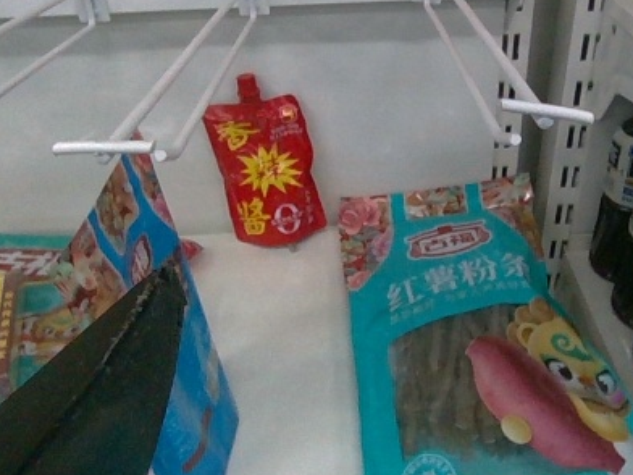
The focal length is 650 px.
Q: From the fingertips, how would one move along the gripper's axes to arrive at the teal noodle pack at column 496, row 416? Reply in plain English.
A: Should be 6.5 cm to the right, 29.7 cm down and 20.2 cm forward.
